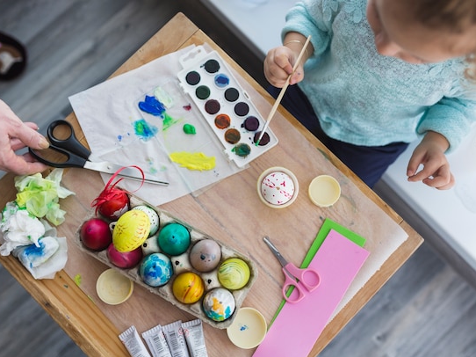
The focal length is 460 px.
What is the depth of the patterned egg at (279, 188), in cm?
77.1
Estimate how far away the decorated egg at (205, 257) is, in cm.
71.7
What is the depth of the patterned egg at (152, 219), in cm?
73.0
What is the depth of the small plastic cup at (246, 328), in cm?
75.6
